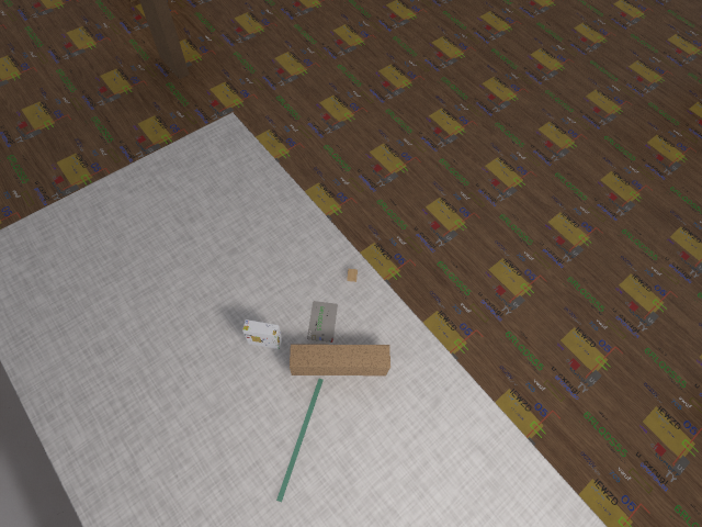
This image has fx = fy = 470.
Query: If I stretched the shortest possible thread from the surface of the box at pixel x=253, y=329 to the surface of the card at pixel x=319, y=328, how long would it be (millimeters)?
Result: 51
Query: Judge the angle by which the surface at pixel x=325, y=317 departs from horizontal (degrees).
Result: 0
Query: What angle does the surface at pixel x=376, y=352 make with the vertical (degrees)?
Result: 90
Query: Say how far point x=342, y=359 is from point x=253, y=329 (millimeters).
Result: 175
